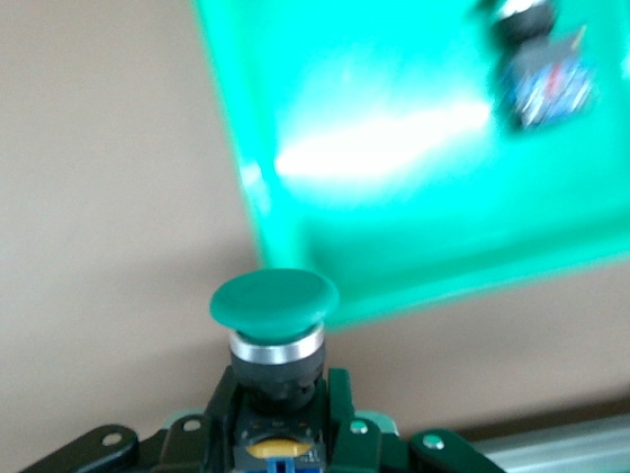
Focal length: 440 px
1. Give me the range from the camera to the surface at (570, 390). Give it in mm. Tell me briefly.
The distance between the lens and the surface at (570, 390) is 259 millimetres.
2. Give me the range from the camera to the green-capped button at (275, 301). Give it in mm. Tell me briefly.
The distance between the lens and the green-capped button at (275, 301) is 136 millimetres.
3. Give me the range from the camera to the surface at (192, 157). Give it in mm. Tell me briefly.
The distance between the lens and the surface at (192, 157) is 262 millimetres.
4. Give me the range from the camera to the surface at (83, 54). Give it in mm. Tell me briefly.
The distance between the lens and the surface at (83, 54) is 262 millimetres.
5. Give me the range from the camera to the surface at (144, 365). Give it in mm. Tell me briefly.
The distance between the lens and the surface at (144, 365) is 275 millimetres.
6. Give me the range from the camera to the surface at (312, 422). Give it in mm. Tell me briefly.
The distance between the lens and the surface at (312, 422) is 128 millimetres.
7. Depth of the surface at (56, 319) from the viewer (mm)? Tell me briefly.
The surface at (56, 319) appears at a camera distance of 276 millimetres.
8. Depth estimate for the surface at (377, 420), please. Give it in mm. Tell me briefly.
The range from the camera to the surface at (377, 420) is 152 millimetres.
